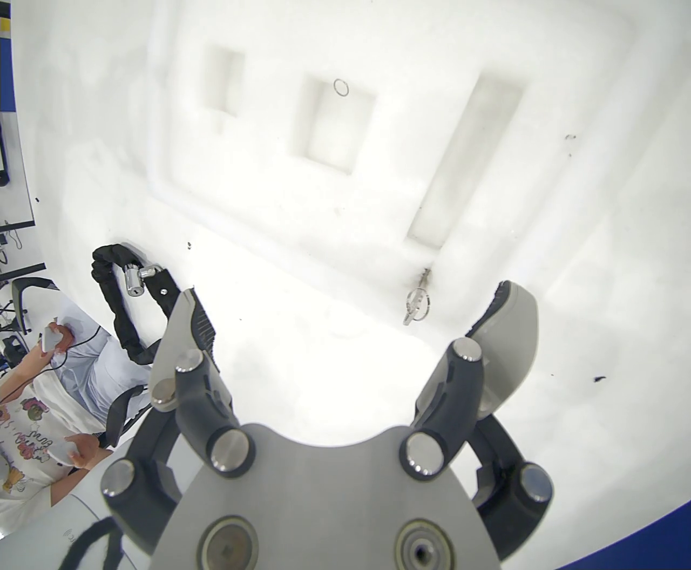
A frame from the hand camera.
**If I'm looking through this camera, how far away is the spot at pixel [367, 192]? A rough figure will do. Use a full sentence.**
In this image, the depth of the spot at pixel [367, 192] is roughly 165 mm.

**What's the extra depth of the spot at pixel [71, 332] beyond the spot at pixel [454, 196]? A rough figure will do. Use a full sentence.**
The difference in camera distance, the spot at pixel [71, 332] minus the spot at pixel [454, 196], is 565 mm.

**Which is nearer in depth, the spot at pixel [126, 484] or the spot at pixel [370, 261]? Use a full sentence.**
Of the two, the spot at pixel [126, 484] and the spot at pixel [370, 261], the one nearest the camera is the spot at pixel [126, 484].

